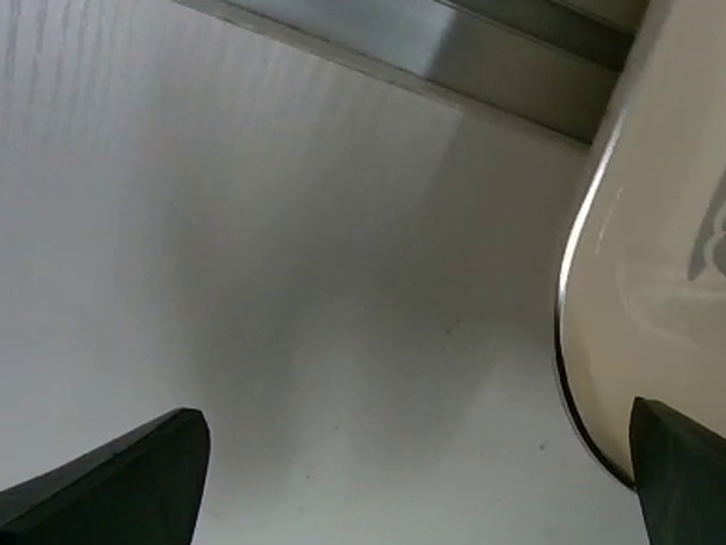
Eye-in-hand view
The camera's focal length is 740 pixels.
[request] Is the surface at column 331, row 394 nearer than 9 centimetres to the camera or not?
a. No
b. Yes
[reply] a. No
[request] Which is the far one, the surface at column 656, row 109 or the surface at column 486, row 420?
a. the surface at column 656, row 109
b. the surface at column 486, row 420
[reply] b. the surface at column 486, row 420
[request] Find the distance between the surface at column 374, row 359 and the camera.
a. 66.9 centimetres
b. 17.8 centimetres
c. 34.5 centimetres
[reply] b. 17.8 centimetres
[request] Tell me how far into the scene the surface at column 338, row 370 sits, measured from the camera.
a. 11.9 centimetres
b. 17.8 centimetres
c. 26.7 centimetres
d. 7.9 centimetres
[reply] b. 17.8 centimetres
